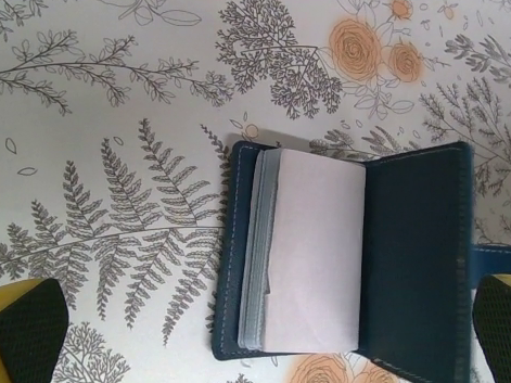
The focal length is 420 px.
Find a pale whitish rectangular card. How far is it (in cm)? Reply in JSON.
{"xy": [314, 298], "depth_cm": 20.4}
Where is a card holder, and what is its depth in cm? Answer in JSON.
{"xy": [420, 277], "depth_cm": 18.5}
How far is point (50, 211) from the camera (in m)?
0.18
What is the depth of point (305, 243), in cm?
20.6
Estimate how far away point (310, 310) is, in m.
0.20
